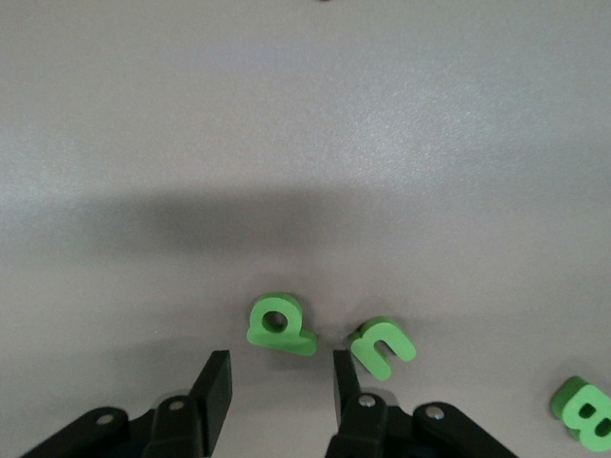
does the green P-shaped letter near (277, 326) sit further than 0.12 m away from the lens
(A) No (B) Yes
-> (B) Yes
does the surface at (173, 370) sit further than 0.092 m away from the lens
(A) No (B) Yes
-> (B) Yes
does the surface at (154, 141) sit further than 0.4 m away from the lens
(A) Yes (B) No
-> (B) No
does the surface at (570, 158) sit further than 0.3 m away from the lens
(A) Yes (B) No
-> (B) No
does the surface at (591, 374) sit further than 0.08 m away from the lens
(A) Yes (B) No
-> (A) Yes
